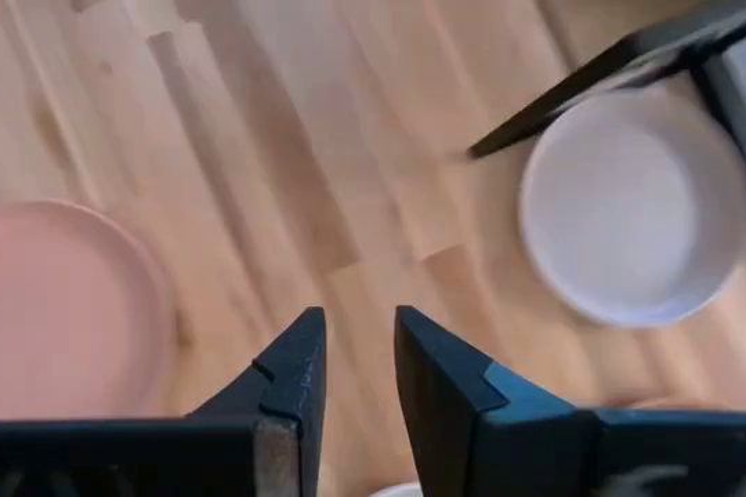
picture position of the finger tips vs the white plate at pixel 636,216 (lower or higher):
lower
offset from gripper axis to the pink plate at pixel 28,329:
23.4 centimeters to the left, 12.0 centimeters down
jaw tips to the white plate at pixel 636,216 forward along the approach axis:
26.1 centimeters
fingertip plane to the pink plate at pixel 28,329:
19.8 centimeters
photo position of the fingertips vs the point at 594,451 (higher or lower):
higher
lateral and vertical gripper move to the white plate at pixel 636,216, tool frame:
25.1 centimeters to the right, 4.8 centimeters down
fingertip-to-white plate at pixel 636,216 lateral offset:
25.1 centimeters to the right
